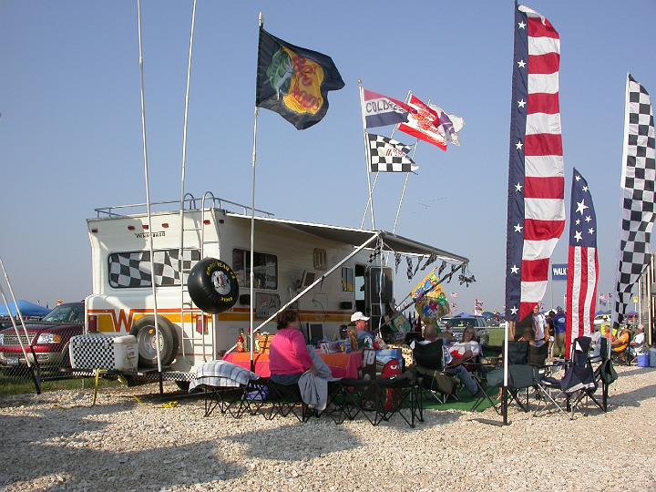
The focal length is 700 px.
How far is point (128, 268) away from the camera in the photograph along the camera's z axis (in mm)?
9930

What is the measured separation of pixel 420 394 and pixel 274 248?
11.3 feet

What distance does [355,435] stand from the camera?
698cm

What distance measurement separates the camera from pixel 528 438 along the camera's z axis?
6.99 m

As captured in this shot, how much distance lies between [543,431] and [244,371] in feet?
10.9

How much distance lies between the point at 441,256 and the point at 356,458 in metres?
7.72

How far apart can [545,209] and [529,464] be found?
3.33 meters

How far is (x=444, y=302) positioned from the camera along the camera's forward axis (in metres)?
19.0

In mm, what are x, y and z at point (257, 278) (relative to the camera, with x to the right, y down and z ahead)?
(-1007, 461, 9969)

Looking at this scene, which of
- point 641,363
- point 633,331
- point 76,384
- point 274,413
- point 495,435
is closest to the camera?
point 495,435

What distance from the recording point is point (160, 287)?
966cm

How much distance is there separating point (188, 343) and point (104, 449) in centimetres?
308

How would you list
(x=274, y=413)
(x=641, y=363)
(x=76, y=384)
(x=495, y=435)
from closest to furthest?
(x=495, y=435) → (x=274, y=413) → (x=76, y=384) → (x=641, y=363)

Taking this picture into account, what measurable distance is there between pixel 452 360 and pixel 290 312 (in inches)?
114

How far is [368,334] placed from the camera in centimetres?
958

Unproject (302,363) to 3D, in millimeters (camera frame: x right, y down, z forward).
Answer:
(-281, 1324, 7848)

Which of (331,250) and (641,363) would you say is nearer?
(331,250)

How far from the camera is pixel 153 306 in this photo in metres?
9.41

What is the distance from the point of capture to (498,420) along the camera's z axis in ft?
26.4

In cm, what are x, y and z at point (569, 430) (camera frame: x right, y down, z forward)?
(259, 197, 748)

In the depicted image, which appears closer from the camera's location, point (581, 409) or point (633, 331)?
point (581, 409)

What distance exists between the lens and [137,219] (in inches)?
389

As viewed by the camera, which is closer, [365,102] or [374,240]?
[374,240]
